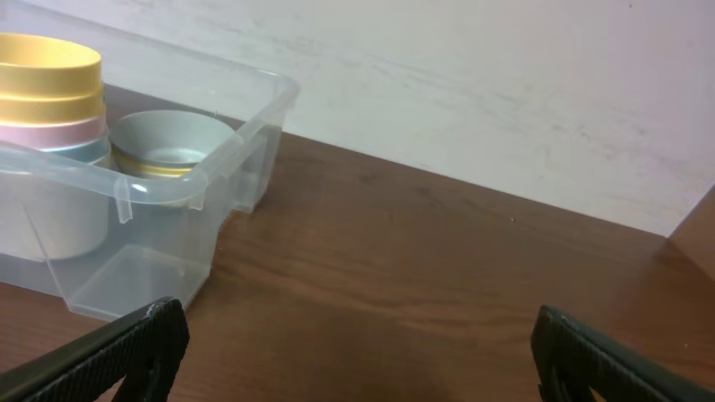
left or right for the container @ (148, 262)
Left, no doubt.
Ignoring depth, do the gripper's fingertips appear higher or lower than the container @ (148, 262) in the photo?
The gripper's fingertips are lower in the photo.
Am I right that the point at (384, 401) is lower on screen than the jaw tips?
Yes.
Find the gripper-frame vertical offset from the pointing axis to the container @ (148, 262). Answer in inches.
It's 2.1 inches down.
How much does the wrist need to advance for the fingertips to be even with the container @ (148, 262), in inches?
Estimated 4.3 inches.
